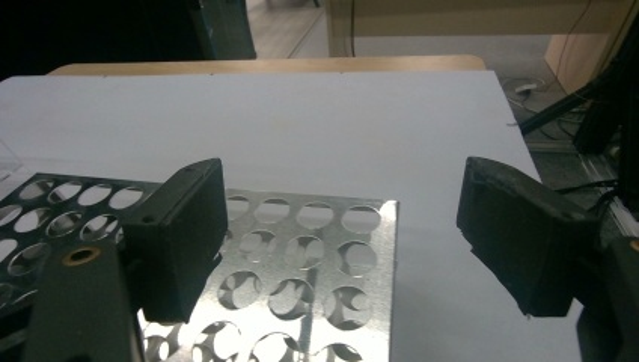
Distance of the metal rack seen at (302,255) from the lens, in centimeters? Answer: I'd estimate 15.2 centimeters.
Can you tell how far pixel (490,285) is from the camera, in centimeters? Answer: Approximately 21.5 centimeters.
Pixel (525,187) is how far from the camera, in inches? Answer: 3.1 inches.
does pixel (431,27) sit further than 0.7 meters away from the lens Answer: Yep
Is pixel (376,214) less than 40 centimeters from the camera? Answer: Yep
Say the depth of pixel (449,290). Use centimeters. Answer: I'd say 21.4 centimeters.
